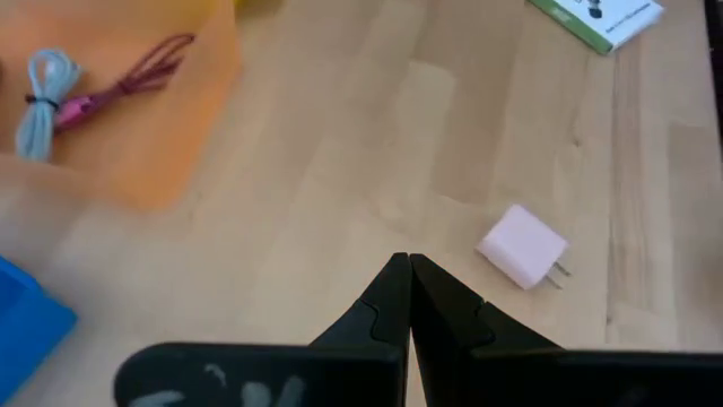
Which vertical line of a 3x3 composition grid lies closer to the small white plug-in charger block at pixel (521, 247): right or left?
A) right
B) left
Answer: A
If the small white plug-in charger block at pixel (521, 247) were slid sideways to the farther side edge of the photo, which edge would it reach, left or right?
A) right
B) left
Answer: B
